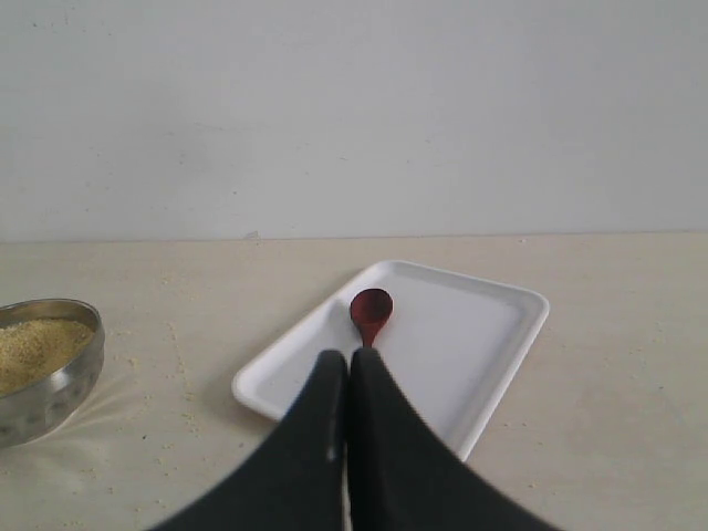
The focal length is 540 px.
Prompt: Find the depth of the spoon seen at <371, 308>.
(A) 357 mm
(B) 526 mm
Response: (B)

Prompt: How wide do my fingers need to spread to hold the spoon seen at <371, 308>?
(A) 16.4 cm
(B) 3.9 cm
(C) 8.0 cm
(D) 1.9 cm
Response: (B)

